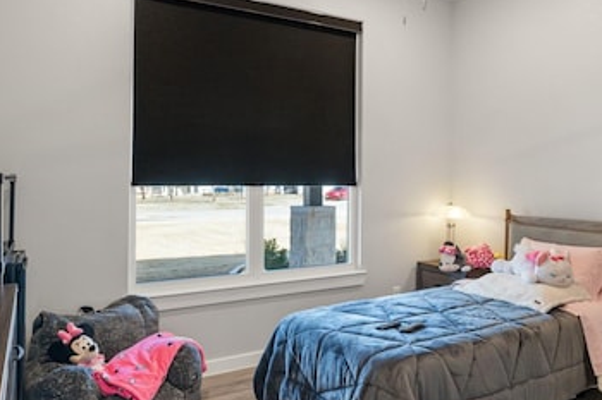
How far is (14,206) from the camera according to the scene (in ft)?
10.1

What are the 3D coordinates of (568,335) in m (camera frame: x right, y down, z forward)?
(1.48, 0.75, 2.65)

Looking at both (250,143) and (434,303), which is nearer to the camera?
(434,303)

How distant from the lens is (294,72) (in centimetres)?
398

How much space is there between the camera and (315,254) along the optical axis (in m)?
4.21

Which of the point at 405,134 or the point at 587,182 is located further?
the point at 405,134

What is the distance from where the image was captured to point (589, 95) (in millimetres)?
3434

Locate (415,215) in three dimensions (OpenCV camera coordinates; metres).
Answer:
(1.05, 0.14, 4.49)

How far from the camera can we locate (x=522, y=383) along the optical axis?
2411 millimetres

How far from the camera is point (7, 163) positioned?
3136 mm

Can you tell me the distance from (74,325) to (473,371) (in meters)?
2.12

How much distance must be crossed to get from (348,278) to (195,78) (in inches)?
75.9

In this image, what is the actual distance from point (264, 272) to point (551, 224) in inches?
86.8

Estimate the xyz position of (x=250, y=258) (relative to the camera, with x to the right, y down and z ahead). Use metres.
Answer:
(-0.36, 0.45, 3.91)

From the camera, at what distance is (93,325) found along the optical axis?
2.98 m

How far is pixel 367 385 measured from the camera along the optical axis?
82.3 inches

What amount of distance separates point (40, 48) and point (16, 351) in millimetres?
1913

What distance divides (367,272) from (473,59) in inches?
83.8

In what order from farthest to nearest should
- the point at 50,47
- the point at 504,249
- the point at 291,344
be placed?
1. the point at 504,249
2. the point at 50,47
3. the point at 291,344

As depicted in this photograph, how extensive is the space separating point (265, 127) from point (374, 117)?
98 centimetres

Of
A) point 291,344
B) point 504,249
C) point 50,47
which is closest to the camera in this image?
point 291,344

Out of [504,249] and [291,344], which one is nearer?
[291,344]

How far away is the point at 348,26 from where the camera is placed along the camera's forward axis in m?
4.14
